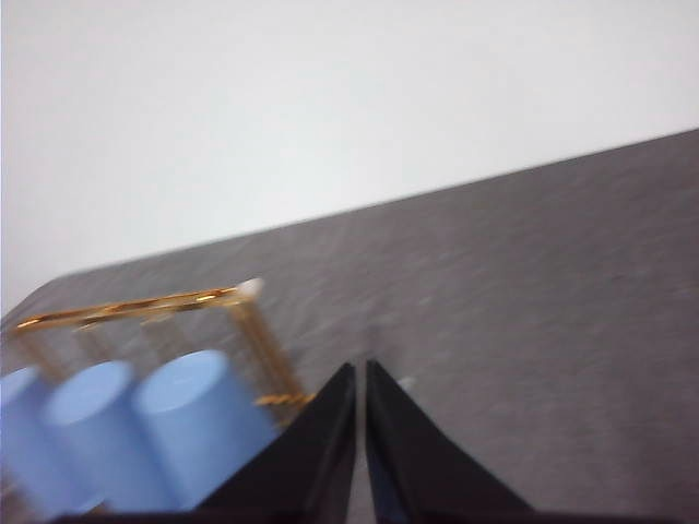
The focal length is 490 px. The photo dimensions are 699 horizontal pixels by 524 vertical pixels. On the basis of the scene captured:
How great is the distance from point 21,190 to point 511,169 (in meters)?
0.888

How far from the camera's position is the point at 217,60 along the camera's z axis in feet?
2.362

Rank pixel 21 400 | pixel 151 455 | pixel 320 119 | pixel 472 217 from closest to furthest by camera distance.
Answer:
1. pixel 151 455
2. pixel 21 400
3. pixel 472 217
4. pixel 320 119

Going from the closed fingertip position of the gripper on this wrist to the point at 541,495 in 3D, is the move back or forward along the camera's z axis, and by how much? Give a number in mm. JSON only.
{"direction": "forward", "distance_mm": 198}

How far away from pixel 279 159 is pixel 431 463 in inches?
29.46

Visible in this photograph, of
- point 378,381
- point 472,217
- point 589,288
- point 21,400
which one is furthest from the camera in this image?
point 472,217

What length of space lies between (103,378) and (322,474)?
0.319m

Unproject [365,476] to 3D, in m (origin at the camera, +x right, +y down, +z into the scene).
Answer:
(0.005, 0.165, 0.377)

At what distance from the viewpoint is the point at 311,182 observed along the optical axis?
79.7 centimetres

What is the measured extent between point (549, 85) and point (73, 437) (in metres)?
0.641

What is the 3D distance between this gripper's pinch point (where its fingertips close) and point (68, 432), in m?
0.280

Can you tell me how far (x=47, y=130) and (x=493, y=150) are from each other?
743 mm

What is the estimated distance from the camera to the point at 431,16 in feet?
2.069

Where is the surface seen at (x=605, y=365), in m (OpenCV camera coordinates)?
(0.193, 0.082, 0.386)

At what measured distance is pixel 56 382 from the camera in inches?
17.06

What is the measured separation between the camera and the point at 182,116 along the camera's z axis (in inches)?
30.75

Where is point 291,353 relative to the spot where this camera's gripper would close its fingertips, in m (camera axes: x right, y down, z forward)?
(-0.074, 0.072, 0.414)

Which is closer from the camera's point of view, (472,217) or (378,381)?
(378,381)

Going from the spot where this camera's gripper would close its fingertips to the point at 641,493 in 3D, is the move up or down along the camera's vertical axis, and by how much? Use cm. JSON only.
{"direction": "down", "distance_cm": 11.3}

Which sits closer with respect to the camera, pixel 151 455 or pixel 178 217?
pixel 151 455

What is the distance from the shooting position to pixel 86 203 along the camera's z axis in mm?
920

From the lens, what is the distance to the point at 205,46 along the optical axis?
0.712 meters

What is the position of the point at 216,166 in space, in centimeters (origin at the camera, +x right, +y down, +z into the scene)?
(-23.5, -15.6, 81.8)

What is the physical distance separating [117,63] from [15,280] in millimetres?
611

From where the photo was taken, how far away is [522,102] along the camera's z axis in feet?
2.173

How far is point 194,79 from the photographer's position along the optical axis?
743mm

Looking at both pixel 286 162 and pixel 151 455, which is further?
pixel 286 162
